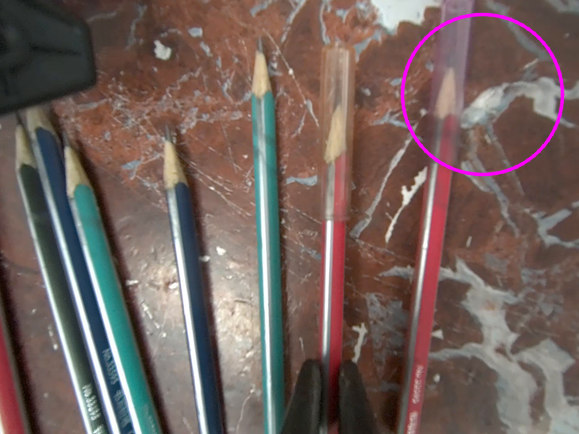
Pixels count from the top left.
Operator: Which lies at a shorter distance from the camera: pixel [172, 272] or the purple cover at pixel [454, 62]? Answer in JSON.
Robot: {"result": "purple cover at pixel [454, 62]"}
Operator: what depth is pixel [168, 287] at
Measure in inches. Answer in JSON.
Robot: {"result_in": 4}
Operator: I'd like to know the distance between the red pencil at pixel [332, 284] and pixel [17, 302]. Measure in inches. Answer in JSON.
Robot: {"result_in": 4}
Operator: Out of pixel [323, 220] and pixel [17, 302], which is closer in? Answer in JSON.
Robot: {"result": "pixel [323, 220]"}
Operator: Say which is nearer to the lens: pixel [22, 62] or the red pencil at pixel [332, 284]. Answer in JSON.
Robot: {"result": "pixel [22, 62]"}
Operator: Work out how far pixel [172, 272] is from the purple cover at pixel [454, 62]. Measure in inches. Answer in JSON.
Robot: {"result_in": 4}
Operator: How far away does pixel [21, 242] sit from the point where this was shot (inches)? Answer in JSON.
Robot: {"result_in": 5}
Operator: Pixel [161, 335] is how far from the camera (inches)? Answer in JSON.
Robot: {"result_in": 4}
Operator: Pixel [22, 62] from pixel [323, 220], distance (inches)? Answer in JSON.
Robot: {"result_in": 3}
